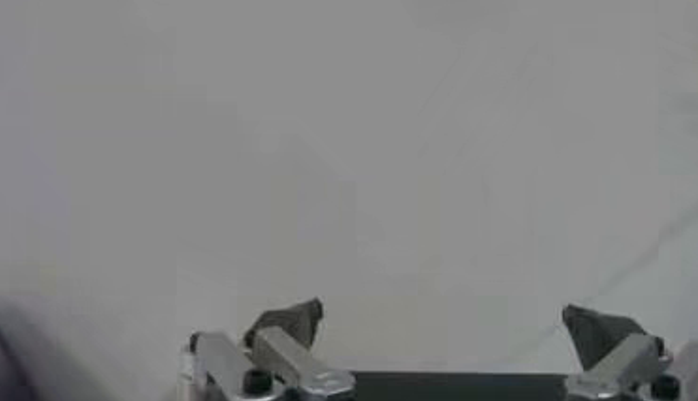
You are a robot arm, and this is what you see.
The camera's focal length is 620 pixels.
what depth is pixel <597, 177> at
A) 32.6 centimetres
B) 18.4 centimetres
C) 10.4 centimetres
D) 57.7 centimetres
D) 57.7 centimetres
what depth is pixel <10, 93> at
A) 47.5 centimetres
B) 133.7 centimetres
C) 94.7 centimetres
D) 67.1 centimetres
D) 67.1 centimetres
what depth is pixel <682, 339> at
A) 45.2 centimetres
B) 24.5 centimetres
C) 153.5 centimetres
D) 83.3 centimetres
A) 45.2 centimetres
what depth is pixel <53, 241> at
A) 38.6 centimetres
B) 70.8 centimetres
B) 70.8 centimetres
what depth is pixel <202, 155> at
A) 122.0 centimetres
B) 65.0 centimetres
B) 65.0 centimetres
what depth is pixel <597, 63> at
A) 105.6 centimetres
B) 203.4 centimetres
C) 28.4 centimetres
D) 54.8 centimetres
D) 54.8 centimetres
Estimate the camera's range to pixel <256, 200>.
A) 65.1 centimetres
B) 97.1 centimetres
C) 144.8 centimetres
A) 65.1 centimetres
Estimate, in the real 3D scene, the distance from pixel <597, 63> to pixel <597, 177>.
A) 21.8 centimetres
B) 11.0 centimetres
B) 11.0 centimetres
